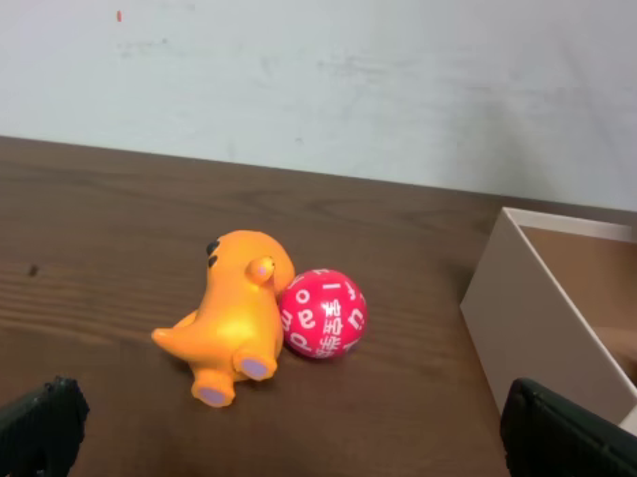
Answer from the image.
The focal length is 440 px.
Right now, the red numbered ball is 7.8 in from the gripper tips.
The distance separating the orange dinosaur from the fingertips is 6.4 in.
